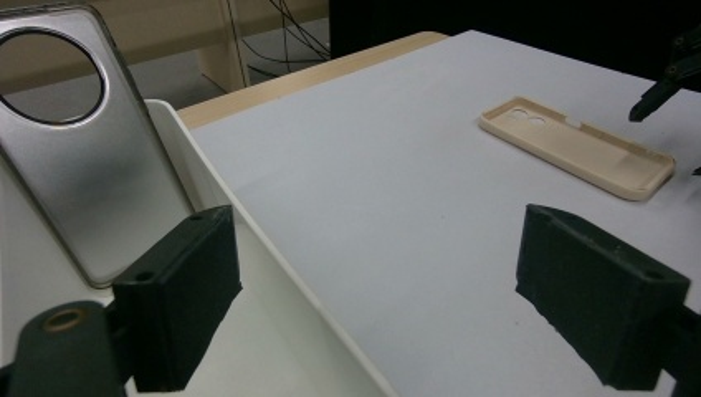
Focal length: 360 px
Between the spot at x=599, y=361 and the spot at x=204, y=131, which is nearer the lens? the spot at x=599, y=361
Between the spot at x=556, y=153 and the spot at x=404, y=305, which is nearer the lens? the spot at x=404, y=305
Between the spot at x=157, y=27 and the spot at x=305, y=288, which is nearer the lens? the spot at x=305, y=288
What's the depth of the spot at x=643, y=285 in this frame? 61 mm
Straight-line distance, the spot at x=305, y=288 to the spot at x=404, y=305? 118 mm
